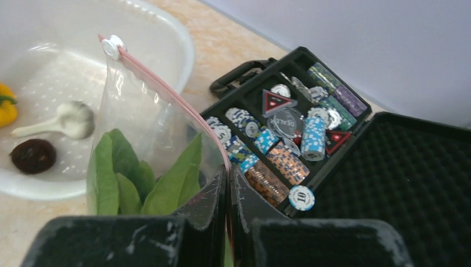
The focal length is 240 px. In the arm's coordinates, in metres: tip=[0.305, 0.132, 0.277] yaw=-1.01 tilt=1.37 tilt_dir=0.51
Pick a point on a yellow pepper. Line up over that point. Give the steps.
Yellow pepper: at (9, 112)
Spot straight below the gripper: (194, 226)
Error right in the image ≈ -0.288 m
Error up in the image ≈ 0.147 m
Image right, in the arm's axes = (cos(yaw), sin(yaw)) = (cos(-1.01), sin(-1.01)) = (0.532, -0.847)
Image up, in the arm's axes = (-sin(yaw), cos(yaw)) = (0.847, 0.532)
Move = error right * image right + error up * image up = -0.288 * (0.532, -0.847) + 0.147 * (0.847, 0.532) = (-0.029, 0.322) m
Goal = tip + move = (0.305, 0.132) + (-0.029, 0.322) = (0.276, 0.454) m
Distance to move = sqrt((-0.029)^2 + 0.322^2) = 0.323 m
Lined up before moving (within 0.02 m)? 0.323 >= 0.02, so no
